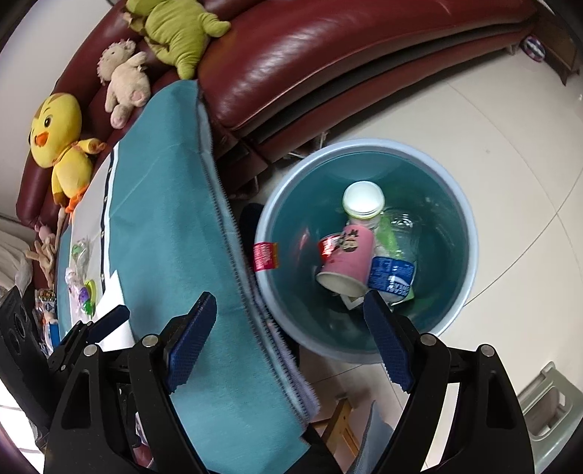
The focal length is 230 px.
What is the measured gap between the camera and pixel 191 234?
8.97 inches

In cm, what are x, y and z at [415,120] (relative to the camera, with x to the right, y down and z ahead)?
(42.9, -40.2, 63.2)

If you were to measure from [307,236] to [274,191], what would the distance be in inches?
3.51

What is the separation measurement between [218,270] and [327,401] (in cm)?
60.3

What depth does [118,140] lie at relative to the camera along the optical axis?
55.1cm

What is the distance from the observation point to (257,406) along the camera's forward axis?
171 mm

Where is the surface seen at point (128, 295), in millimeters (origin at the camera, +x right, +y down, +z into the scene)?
(-225, 82, 251)

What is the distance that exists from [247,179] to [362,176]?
18.78 inches

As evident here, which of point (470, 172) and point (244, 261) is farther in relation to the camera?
point (470, 172)

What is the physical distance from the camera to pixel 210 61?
1.495 feet

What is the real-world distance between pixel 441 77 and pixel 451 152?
393 millimetres

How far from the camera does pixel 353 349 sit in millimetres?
198

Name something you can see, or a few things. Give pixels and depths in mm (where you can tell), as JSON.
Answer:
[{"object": "dark red leather sofa", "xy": [331, 51], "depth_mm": 369}, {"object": "blue label", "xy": [392, 274], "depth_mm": 275}, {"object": "white cap", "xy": [363, 200], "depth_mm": 284}, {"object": "low stool", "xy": [547, 405]}, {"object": "red wrapper", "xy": [265, 256], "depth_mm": 249}, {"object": "pink paper cup", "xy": [350, 260], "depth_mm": 283}]

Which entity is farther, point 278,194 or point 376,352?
point 278,194

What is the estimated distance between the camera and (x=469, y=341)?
44.0 centimetres

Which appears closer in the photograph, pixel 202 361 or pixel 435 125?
pixel 202 361

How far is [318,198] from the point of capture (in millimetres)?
293

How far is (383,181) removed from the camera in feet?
0.884
